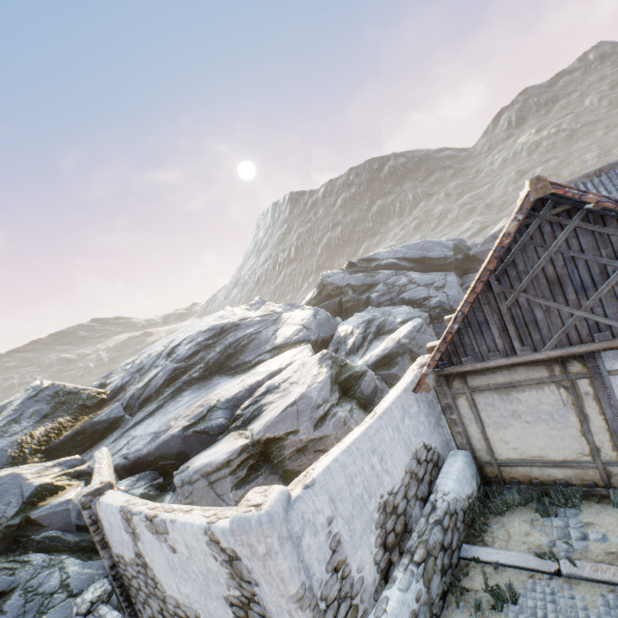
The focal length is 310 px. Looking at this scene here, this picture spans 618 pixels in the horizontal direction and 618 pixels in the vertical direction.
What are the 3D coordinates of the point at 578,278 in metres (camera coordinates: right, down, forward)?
(4.53, -0.51, 5.19)

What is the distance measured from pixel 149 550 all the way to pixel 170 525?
1.51 meters

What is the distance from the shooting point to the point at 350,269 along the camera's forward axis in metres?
27.6

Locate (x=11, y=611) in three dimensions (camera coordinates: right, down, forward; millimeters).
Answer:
(-6835, 6946, 7090)

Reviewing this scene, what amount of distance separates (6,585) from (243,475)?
5966 mm

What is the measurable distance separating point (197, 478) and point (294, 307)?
14.5 m

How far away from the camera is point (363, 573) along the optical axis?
486 centimetres

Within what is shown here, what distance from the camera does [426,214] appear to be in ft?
253

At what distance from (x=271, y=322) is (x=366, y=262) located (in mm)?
11325

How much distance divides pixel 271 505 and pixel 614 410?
6.21m

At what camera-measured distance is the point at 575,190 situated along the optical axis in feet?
14.7

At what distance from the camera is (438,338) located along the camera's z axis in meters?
20.0

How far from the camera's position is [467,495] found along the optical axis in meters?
6.57

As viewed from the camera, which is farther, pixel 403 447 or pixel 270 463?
pixel 270 463

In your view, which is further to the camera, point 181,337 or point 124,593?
point 181,337

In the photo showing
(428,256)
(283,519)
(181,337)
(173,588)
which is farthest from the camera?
(428,256)

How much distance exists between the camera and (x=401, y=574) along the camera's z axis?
5031 millimetres

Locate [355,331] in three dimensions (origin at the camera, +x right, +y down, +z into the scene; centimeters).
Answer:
(281, 136, 1852)

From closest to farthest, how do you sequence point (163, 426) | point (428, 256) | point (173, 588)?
point (173, 588)
point (163, 426)
point (428, 256)

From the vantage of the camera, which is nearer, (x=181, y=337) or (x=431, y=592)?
(x=431, y=592)

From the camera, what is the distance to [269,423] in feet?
29.9

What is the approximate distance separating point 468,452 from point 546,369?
259cm

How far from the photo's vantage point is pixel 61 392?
627 inches
